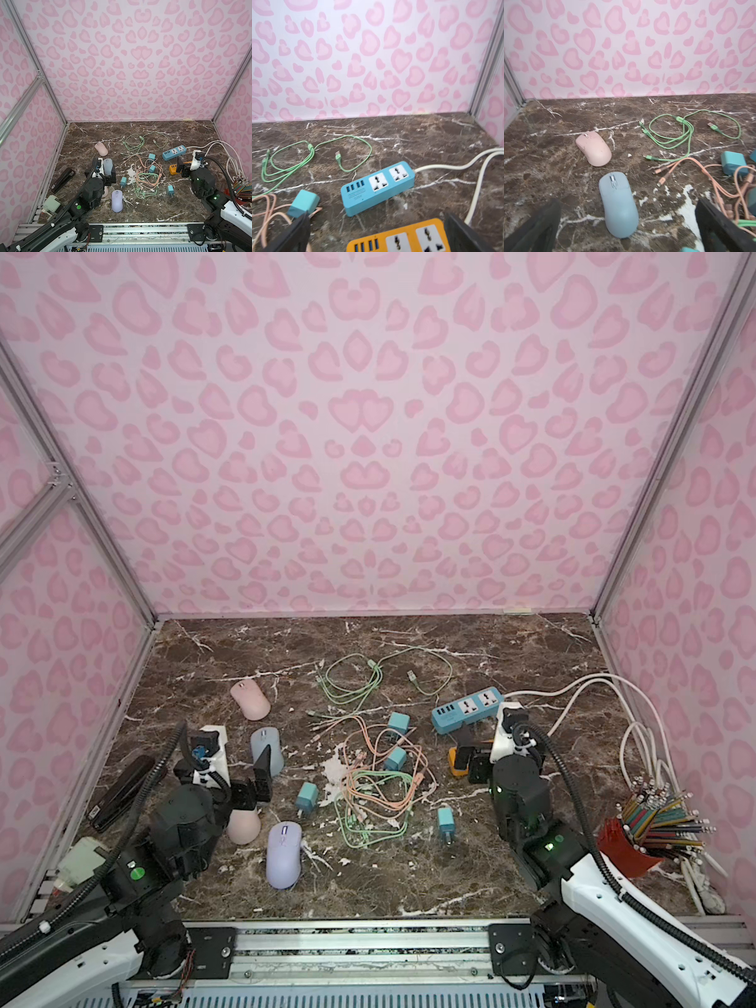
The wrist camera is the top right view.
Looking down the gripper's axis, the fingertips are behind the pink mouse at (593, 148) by 21.4 cm.
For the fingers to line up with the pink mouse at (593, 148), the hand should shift 8.2 cm left.
